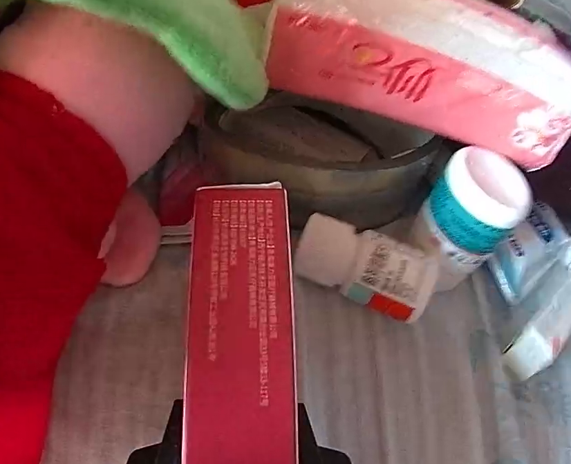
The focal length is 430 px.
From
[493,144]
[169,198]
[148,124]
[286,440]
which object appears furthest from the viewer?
[169,198]

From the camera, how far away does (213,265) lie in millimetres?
106

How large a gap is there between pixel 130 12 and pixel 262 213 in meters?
0.062

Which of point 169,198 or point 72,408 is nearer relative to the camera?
point 72,408

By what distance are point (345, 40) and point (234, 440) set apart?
0.118 meters

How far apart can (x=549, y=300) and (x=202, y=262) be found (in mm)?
148

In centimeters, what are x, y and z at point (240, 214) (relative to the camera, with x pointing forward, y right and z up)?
(11.6, -1.2, 0.5)

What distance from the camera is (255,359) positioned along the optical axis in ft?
0.304

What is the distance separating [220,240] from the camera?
11.0cm

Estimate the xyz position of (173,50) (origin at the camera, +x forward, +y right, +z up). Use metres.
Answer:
(0.095, -0.025, 0.045)

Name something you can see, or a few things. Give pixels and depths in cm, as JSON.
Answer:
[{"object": "coloured label", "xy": [367, 268], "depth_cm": 15.1}, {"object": "teal label", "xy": [472, 212], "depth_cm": 14.1}]

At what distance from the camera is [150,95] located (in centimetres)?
11.9

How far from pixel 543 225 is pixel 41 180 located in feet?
0.701

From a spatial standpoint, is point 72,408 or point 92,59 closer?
point 92,59

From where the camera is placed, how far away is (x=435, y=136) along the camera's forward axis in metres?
0.169

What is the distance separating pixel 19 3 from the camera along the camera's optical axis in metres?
0.096

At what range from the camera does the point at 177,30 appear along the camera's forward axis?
90 millimetres

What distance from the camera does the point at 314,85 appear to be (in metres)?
0.139
